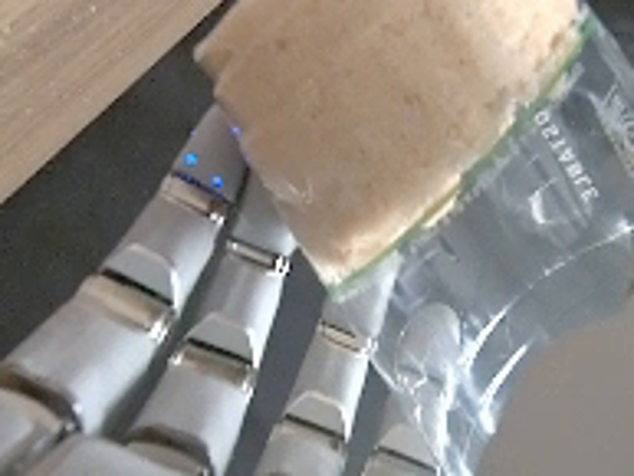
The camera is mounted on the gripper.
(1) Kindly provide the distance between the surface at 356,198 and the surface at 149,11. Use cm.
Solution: That's roughly 39.2 centimeters.
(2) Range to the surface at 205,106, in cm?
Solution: The depth is 56.0 centimeters.
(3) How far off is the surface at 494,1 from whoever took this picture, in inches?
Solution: Approximately 4.4 inches.
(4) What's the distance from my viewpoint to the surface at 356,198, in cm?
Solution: 11.8 centimeters from the camera.
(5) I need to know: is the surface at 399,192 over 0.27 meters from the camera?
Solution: Nope
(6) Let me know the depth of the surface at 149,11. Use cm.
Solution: 47.4 centimeters or so.
